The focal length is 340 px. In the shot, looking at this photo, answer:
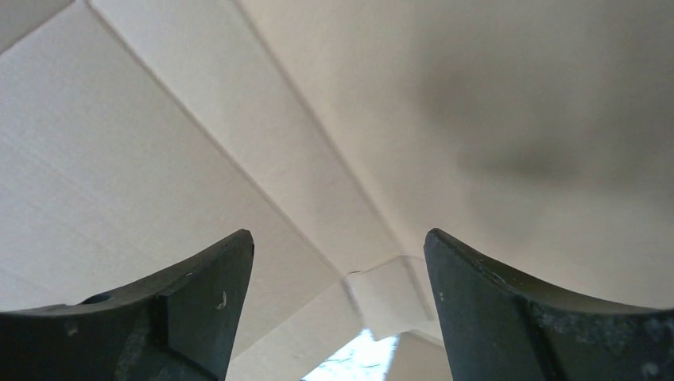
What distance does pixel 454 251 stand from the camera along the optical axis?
0.369ft

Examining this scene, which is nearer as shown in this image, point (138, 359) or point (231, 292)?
point (138, 359)

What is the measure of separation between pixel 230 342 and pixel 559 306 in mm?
101

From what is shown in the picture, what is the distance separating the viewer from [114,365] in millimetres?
61

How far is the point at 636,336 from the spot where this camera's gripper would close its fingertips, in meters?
0.11

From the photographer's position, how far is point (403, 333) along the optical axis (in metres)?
0.29

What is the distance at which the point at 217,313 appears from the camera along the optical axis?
0.11m

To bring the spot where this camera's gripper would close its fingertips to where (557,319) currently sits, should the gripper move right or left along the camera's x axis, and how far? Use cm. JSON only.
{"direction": "right", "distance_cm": 3.8}

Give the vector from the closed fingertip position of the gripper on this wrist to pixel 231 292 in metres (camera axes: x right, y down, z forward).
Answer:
(-0.037, 0.016, -0.029)

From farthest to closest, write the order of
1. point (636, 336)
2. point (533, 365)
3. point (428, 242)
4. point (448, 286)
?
point (428, 242) > point (448, 286) > point (533, 365) > point (636, 336)

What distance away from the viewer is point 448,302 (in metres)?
0.12

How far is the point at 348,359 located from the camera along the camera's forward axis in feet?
1.10

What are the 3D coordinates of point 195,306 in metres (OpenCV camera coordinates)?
(-0.039, 0.030, 0.092)

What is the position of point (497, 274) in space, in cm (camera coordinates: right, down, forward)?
(4.2, 2.1, 9.1)

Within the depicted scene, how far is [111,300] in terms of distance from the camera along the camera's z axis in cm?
7.3

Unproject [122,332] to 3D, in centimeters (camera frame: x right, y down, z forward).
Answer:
(-3.9, 2.5, 6.2)

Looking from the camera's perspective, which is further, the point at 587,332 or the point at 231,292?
the point at 231,292

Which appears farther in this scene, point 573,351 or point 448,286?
point 448,286

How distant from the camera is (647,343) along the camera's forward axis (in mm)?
45

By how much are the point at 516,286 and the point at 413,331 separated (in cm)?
22.4

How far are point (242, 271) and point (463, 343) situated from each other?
8.2cm

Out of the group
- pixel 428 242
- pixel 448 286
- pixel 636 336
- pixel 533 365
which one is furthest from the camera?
pixel 428 242

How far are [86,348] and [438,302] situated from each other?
0.360 feet

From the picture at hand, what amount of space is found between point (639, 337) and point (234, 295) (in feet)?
0.37

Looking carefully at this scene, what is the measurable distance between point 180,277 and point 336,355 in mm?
295

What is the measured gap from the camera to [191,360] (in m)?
0.09
